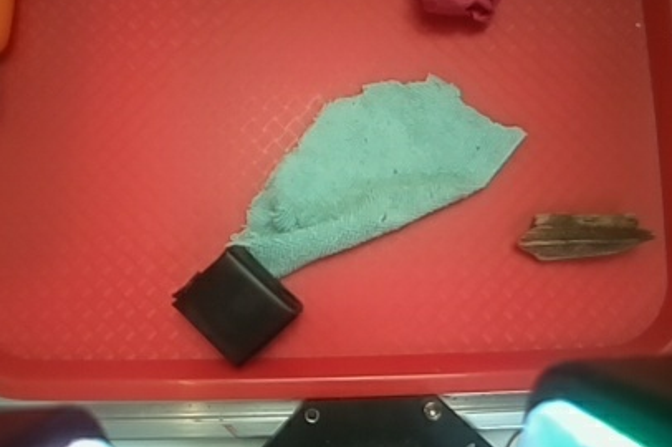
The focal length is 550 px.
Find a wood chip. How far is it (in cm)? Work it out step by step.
Location: (558, 237)
Opposite edges: (522, 237), (652, 237)
Size in pixels = 652 - 522 = 130 px
Physical size ≈ 6.9 cm
Depth = focal length × physical size / size in pixels = 550 × 6.9 / 130 = 29.2 cm
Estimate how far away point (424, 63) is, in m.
0.30
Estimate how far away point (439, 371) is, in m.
0.28
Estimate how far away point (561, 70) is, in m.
0.30
